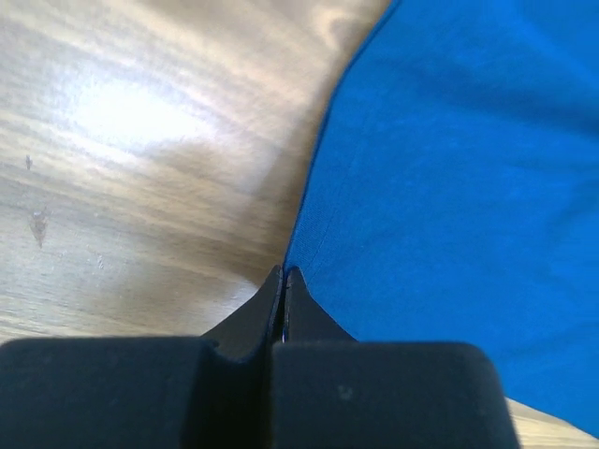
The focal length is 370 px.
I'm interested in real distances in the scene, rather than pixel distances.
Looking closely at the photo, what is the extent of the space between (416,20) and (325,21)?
49 mm

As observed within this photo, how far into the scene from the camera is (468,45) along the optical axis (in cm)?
19.1

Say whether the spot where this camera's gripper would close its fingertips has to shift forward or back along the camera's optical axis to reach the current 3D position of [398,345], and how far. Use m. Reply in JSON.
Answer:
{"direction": "back", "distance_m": 0.116}

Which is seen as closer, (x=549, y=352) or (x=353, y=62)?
(x=353, y=62)

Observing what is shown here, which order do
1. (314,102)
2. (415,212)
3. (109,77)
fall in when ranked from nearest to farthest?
(109,77) < (314,102) < (415,212)

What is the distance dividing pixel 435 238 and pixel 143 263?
156mm

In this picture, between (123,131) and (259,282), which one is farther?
(259,282)

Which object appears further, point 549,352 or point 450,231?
point 549,352

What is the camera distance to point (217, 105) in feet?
0.531

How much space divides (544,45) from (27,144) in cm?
26.1

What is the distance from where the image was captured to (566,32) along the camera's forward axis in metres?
0.208

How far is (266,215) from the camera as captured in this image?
17.7 centimetres

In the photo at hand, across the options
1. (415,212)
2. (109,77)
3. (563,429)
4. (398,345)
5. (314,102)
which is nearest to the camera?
(398,345)

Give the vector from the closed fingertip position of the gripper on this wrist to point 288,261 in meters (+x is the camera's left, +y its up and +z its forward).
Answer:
(0.000, 0.003, 0.029)

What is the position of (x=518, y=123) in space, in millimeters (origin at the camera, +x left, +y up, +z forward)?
(-127, 62, 213)

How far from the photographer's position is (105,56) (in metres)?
0.145

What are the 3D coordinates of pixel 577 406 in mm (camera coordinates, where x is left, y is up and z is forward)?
(-212, -136, 278)

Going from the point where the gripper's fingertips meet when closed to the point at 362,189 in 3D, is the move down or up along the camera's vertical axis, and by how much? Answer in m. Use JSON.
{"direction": "up", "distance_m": 0.039}

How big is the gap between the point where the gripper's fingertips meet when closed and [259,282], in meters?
0.036

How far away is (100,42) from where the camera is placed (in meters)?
0.144

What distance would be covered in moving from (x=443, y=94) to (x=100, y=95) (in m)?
0.165

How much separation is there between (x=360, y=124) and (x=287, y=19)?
5.9cm

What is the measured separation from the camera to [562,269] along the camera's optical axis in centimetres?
24.9

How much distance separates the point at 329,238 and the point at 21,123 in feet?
0.456

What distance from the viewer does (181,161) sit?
0.160 metres

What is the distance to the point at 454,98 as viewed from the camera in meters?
0.196

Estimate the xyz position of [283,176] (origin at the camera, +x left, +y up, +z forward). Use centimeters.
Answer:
(0.9, 2.5, 17.7)
